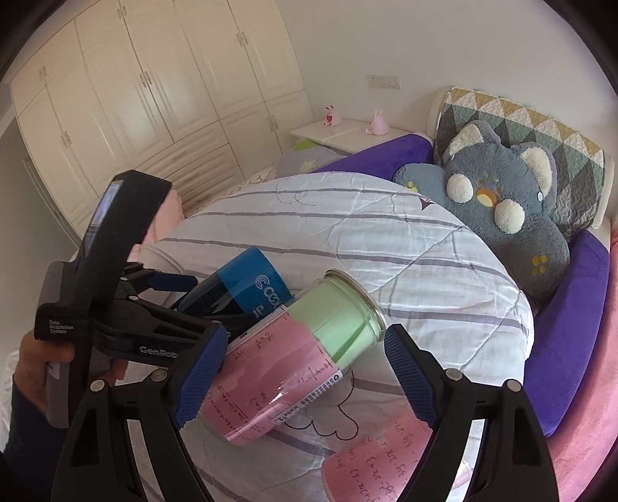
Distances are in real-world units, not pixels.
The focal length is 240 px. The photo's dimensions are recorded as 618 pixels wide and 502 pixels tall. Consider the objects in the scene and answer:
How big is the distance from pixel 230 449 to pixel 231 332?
102 millimetres

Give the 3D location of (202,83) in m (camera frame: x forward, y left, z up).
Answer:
(1.302, 0.778, 1.386)

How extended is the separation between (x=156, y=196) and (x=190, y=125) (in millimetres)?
1900

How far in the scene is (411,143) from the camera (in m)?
0.74

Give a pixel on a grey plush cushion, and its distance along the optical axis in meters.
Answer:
[506, 208], 0.446 meters

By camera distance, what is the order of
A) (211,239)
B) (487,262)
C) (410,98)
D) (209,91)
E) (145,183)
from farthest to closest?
1. (209,91)
2. (410,98)
3. (211,239)
4. (487,262)
5. (145,183)

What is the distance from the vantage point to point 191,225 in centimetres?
40.4

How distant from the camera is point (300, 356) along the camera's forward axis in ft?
0.44

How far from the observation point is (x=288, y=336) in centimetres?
13.8

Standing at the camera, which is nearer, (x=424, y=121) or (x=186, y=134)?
(x=424, y=121)

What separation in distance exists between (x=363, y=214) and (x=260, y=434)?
0.27m

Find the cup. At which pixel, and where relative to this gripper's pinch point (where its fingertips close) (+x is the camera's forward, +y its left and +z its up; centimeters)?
[251,285], offset (5.8, 4.4, 1.9)

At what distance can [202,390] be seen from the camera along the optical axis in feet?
0.27

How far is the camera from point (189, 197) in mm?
1800

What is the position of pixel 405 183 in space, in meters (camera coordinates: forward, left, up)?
(0.686, -0.323, 0.260)

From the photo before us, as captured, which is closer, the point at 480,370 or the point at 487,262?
the point at 480,370

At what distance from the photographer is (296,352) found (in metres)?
0.13

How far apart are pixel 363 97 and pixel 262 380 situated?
1.62 metres

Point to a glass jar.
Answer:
(297, 359)

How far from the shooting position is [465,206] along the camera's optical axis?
0.57 metres

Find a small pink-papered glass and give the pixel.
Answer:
(382, 459)
